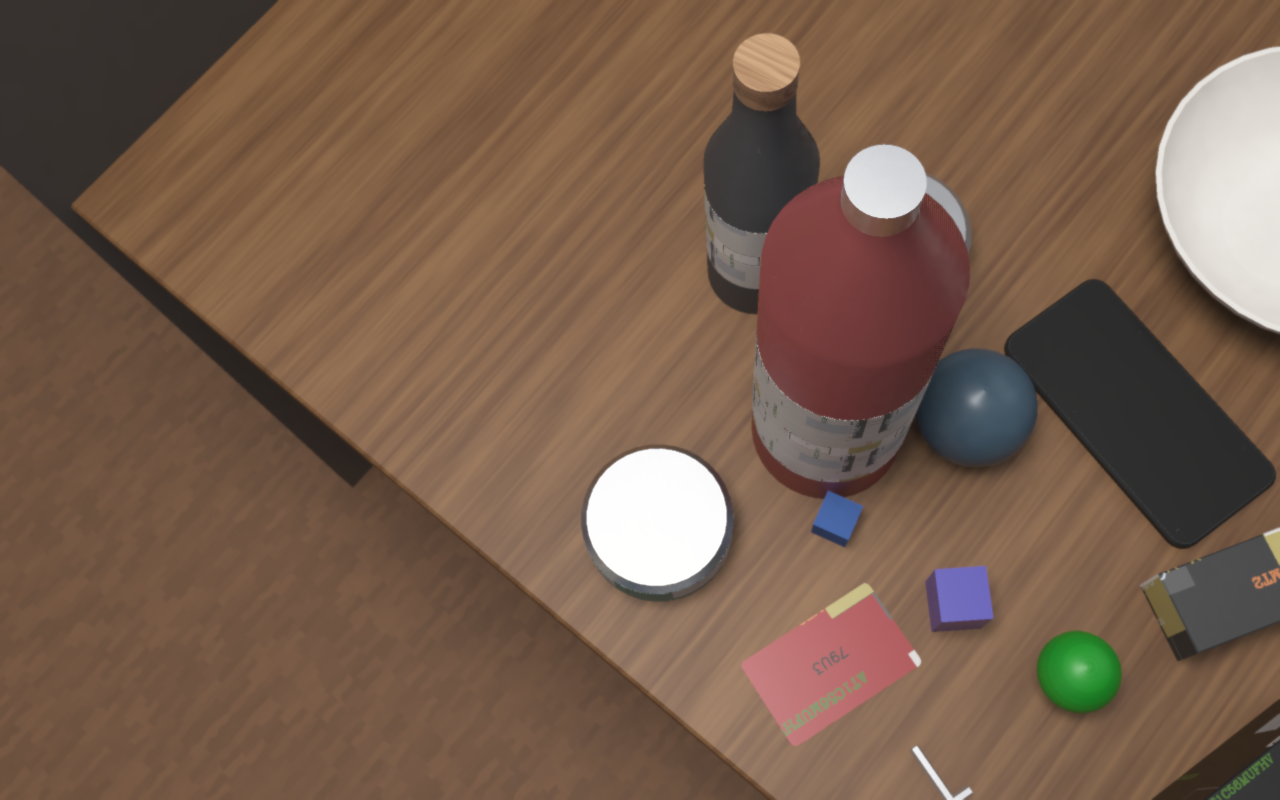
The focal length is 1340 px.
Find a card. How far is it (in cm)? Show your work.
Pixel: (830, 664)
Edge pixels: (767, 705), (894, 622)
Span in the image = √((894 - 767)² + (705 - 622)²) = 152 px
Physical span ≈ 8.5 cm
Depth = focal length × physical span / span in the image = 1340 × 8.5 / 152 = 74.9 cm
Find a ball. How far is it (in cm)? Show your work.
Pixel: (977, 408)
Edge pixels: (956, 463), (1003, 355)
Span in the image = √((1003 - 956)² + (463 - 355)²) = 118 px
Physical span ≈ 6.4 cm
Depth = focal length × physical span / span in the image = 1340 × 6.4 / 118 = 72.7 cm
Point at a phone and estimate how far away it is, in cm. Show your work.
Pixel: (1140, 414)
Edge pixels: (1049, 307), (1231, 516)
Span in the image = √((1231 - 1049)² + (516 - 307)²) = 277 px
Physical span ≈ 15.5 cm
Depth = focal length × physical span / span in the image = 1340 × 15.5 / 277 = 75.0 cm
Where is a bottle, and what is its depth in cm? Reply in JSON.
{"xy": [754, 166], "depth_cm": 65.4}
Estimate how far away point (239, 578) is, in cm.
151.0
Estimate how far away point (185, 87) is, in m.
0.88
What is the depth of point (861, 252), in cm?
51.2
